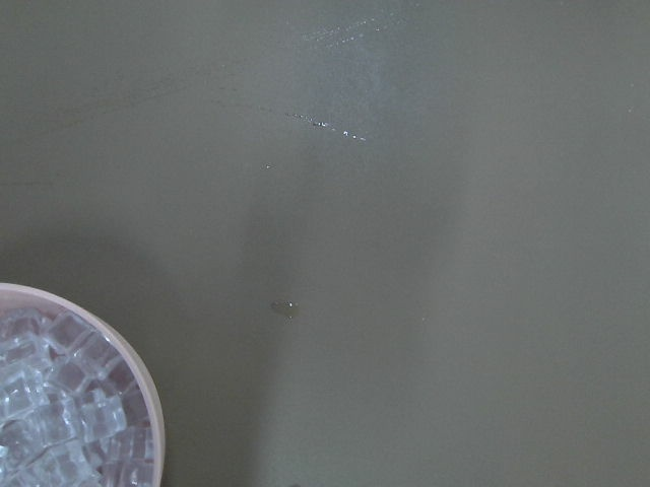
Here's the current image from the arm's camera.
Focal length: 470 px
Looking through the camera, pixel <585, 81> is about 41.0 cm away.
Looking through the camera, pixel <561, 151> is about 39.9 cm away.
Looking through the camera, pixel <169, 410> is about 35.2 cm away.
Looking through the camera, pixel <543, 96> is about 40.6 cm away.
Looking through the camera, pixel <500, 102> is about 40.3 cm away.
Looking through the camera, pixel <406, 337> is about 36.9 cm away.
